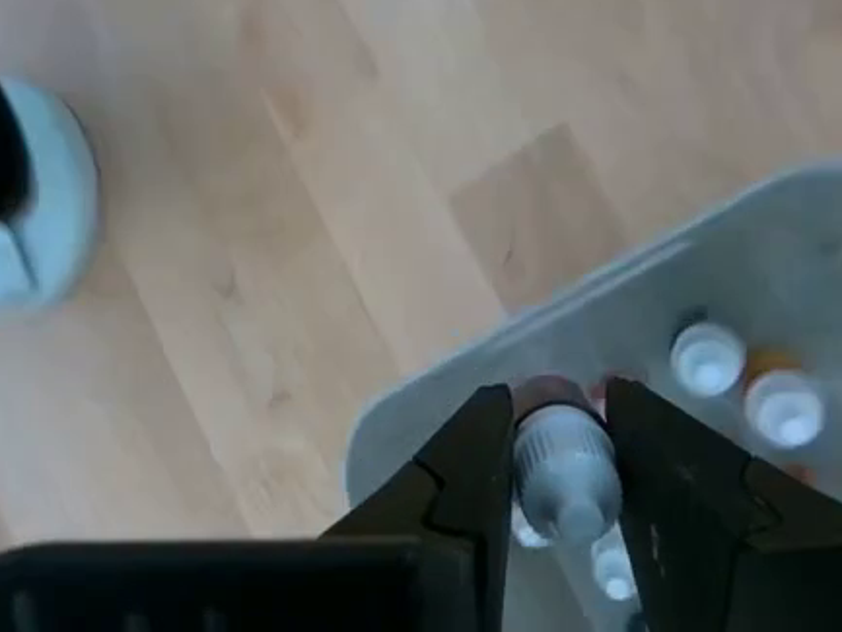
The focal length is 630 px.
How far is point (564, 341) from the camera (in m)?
0.210
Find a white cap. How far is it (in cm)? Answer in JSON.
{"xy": [786, 411], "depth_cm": 16.2}
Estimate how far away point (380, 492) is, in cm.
6.7
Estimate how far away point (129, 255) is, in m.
0.269
